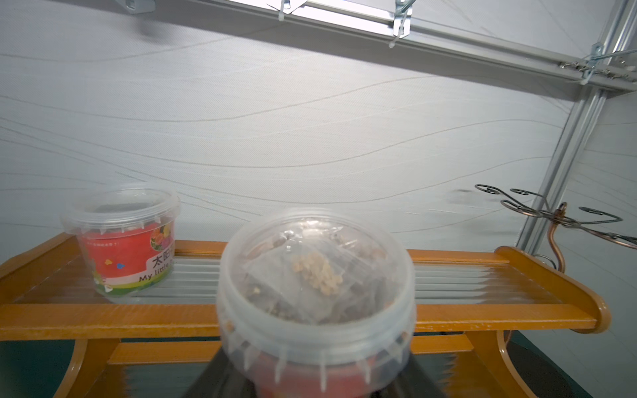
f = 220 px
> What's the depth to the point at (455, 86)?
I'd say 43.4 cm.
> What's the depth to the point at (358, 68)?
I'd say 39.4 cm.
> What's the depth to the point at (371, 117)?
I'd say 42.6 cm.
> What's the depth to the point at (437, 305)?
I'd say 19.4 cm.
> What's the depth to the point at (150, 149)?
I'd say 38.1 cm.
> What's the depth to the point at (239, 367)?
I'd say 6.2 cm.
